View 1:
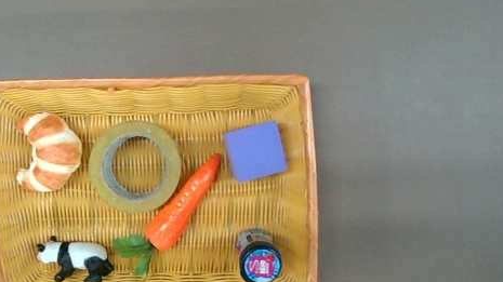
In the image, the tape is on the left.
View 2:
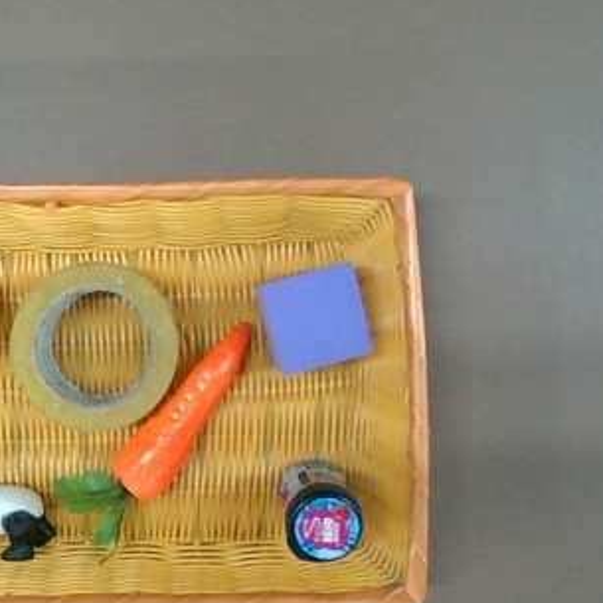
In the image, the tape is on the left.
